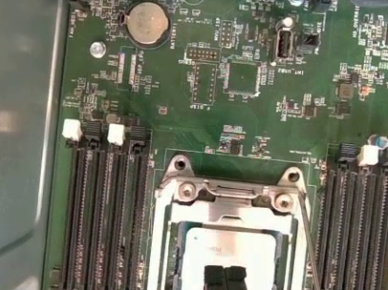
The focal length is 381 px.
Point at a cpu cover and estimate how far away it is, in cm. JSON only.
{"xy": [226, 204], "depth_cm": 18.0}
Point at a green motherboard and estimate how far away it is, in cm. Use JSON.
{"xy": [235, 75], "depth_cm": 18.7}
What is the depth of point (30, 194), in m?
0.172
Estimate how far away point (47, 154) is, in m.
0.182
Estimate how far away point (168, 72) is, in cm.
18.7
